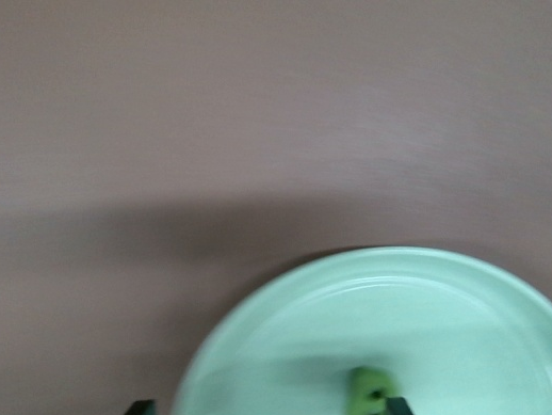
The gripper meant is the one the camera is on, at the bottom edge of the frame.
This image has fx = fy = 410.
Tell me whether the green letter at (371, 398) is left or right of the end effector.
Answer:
right
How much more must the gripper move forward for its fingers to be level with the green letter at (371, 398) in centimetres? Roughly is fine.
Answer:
about 4 cm
